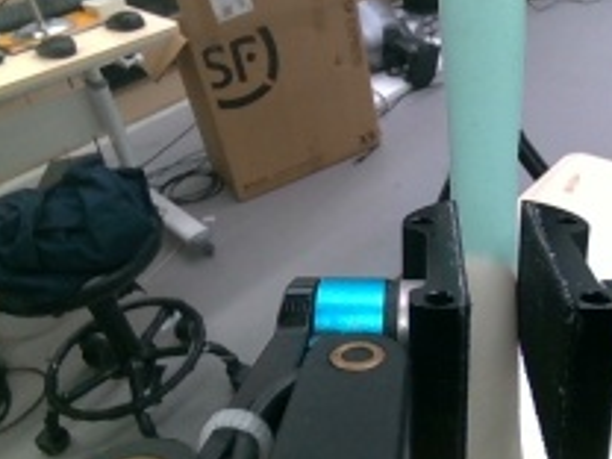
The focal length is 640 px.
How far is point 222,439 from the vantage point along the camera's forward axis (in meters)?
0.065

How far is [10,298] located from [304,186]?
3.495 ft

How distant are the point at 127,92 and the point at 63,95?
0.787m

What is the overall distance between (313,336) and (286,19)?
6.091 feet

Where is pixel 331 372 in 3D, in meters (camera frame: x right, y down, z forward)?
(0.003, 0.015, 0.067)

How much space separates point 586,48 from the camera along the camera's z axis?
255.6 cm

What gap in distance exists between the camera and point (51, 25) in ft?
5.284

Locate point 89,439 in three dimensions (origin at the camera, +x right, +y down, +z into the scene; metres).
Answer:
(-0.429, 0.429, 1.402)

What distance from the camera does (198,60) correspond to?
71.14 inches

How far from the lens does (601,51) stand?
8.242ft

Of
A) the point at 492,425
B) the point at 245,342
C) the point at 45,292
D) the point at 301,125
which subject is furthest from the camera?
the point at 301,125

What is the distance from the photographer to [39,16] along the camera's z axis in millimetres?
1592

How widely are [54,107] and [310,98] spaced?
2.296 feet

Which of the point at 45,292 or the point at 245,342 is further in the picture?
the point at 245,342

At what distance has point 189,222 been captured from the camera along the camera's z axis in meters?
1.912

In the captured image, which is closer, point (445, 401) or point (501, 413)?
point (445, 401)

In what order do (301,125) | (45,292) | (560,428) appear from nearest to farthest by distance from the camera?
(560,428), (45,292), (301,125)

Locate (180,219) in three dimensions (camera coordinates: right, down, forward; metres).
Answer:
(-0.346, -0.030, 1.933)

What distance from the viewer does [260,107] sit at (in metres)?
1.944

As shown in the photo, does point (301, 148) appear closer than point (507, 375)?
No

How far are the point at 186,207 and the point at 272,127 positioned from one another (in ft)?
1.225

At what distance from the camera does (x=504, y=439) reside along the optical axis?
3.92 inches

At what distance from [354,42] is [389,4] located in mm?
1400
